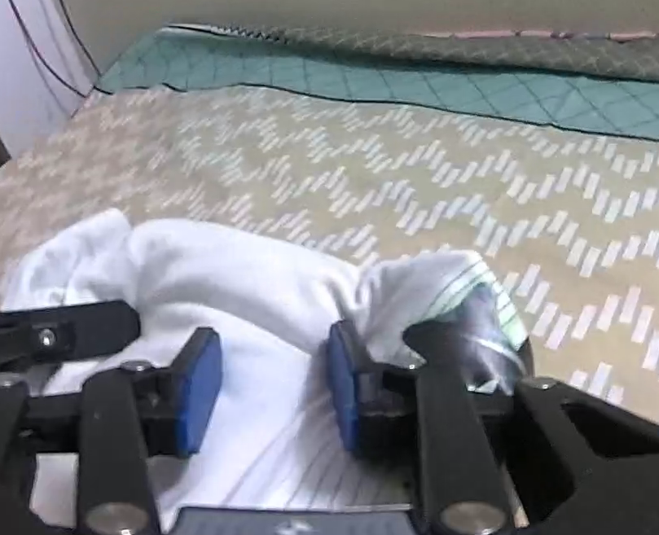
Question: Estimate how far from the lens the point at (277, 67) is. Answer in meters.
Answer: 0.465 meters.

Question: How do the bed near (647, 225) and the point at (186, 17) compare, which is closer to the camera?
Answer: The bed near (647, 225).

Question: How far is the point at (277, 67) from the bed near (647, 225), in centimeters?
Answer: 33.0 centimeters.

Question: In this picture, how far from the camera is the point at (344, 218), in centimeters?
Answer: 29.2 centimeters.

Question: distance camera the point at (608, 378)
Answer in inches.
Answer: 7.1 inches.

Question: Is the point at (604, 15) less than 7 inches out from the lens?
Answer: No.

